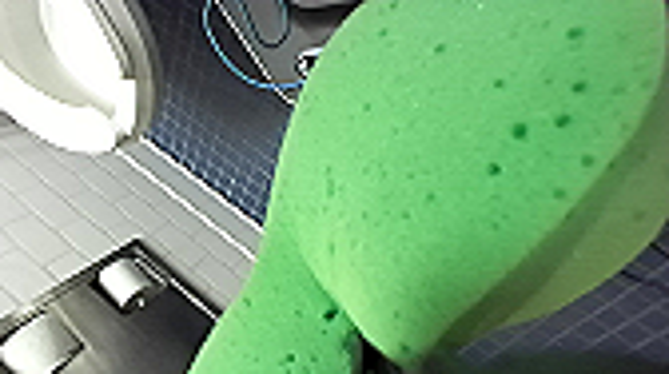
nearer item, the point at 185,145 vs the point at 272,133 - The point at 272,133
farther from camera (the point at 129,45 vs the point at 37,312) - The point at 37,312
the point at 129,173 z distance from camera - 105.5 centimeters
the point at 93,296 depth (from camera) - 79.4 centimeters
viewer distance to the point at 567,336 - 77.5 centimeters
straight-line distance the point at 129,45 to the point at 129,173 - 62.5 centimeters
